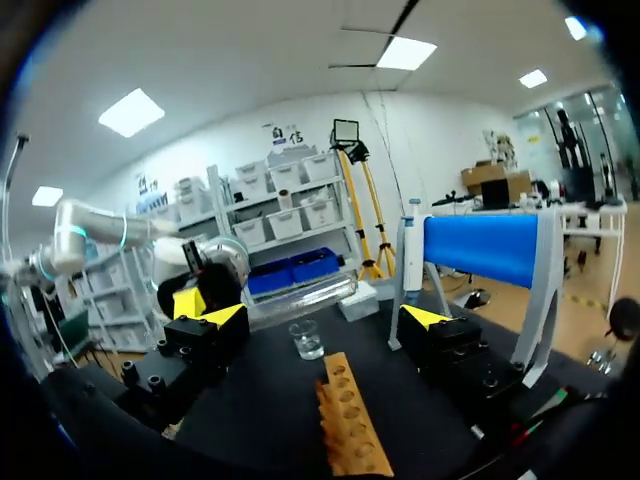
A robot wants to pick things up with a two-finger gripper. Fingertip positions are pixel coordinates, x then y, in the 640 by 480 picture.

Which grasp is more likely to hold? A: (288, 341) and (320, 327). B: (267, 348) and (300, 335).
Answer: A

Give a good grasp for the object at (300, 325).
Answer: [[289, 342], [323, 331]]

